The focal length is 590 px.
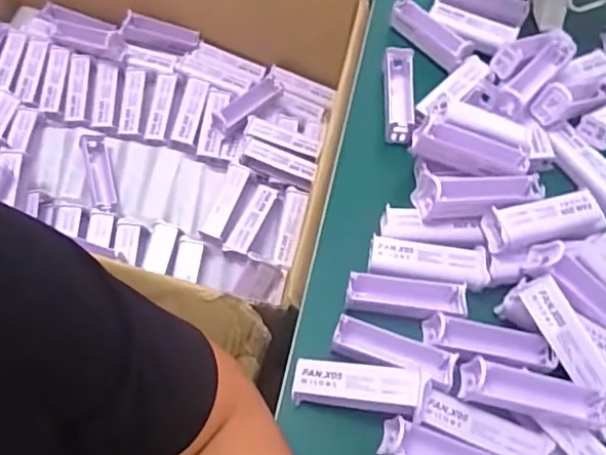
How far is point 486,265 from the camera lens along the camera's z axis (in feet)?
1.679

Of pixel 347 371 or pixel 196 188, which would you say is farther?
pixel 196 188

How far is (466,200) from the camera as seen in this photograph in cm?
51.2

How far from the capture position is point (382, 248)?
20.42 inches

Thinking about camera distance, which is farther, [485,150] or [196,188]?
[196,188]

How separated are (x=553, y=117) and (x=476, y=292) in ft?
0.673

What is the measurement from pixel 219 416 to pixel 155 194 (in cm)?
43.8

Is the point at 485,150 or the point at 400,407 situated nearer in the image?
the point at 400,407

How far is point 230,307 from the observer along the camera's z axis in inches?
19.84

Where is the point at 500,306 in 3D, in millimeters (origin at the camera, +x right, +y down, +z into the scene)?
(173, 70, 515)

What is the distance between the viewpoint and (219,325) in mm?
512

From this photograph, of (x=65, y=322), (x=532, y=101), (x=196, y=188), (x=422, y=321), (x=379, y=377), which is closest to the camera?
(x=65, y=322)

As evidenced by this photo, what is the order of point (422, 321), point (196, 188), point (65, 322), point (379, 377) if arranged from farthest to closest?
1. point (196, 188)
2. point (422, 321)
3. point (379, 377)
4. point (65, 322)

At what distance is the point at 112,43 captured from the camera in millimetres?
782

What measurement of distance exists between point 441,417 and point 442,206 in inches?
6.99

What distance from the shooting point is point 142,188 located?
769 millimetres

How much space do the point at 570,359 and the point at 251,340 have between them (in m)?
0.262

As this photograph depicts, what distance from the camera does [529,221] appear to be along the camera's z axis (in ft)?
1.649

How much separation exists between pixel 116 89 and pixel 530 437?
638 mm

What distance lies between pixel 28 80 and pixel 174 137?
21.5 centimetres

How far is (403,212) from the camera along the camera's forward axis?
1.752ft

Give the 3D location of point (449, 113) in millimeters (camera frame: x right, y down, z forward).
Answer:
(134, -105, 543)

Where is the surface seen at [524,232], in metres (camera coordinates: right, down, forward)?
(0.187, 0.004, 0.500)
